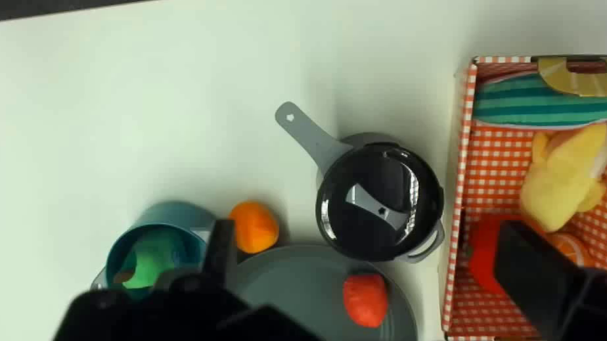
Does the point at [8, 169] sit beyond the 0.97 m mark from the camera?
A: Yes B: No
B
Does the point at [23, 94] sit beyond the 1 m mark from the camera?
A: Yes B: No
B
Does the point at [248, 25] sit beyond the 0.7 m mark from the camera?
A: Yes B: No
B
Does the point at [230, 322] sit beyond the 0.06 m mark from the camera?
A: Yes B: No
A
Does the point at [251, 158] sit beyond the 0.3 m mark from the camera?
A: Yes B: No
A
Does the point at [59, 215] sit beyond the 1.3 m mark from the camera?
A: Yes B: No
B
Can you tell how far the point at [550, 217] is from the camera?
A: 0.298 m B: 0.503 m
B
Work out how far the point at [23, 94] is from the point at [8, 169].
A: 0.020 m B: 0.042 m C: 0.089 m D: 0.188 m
C
